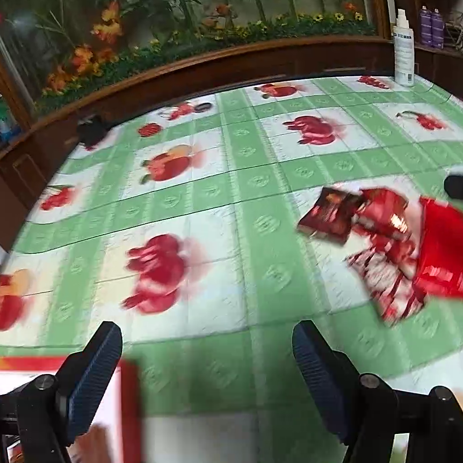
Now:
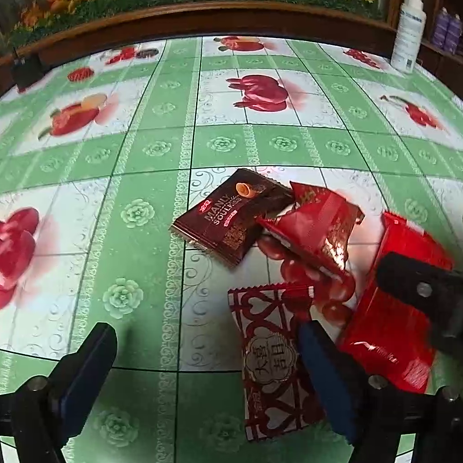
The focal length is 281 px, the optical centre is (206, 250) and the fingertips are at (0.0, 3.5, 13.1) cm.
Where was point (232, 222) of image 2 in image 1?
[335, 217]
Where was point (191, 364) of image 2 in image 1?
[336, 305]
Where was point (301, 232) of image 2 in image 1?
[378, 214]
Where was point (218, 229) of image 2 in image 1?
[327, 224]
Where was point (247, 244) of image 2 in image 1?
[347, 230]
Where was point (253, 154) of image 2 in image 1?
[327, 176]
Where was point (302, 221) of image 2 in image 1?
[377, 208]
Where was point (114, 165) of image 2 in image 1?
[230, 196]
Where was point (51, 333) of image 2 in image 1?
[226, 313]
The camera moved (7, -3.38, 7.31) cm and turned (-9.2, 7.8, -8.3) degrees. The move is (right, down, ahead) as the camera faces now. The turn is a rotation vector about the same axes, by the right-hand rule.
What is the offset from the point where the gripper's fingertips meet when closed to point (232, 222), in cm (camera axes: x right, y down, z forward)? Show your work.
Match in image 1: (335, 217)
Lens distortion: too large to triangulate
Estimated depth ≈ 14.8 cm
Right of the camera = (x - centre x) * depth / focal length = (232 - 206) * 14.8 / 281 = 1.4 cm
Down from the camera = (y - centre y) * depth / focal length = (222 - 250) * 14.8 / 281 = -1.5 cm
Offset = (right, down, depth) - fingertips = (1.4, -1.5, 14.8) - (0.0, 3.5, 13.1) = (1.4, -5.0, 1.7) cm
Between the fingers? no
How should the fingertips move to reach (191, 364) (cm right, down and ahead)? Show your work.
Match in image 1: (336, 305)
Lens distortion: too large to triangulate
Estimated depth ≈ 12.5 cm
Right of the camera ≈ -0.7 cm
Down from the camera ≈ 5.4 cm
Offset = (right, down, depth) - fingertips = (-0.7, 5.4, 12.5) - (0.0, 3.5, 13.1) = (-0.7, 1.9, -0.6) cm
Between the fingers? maybe
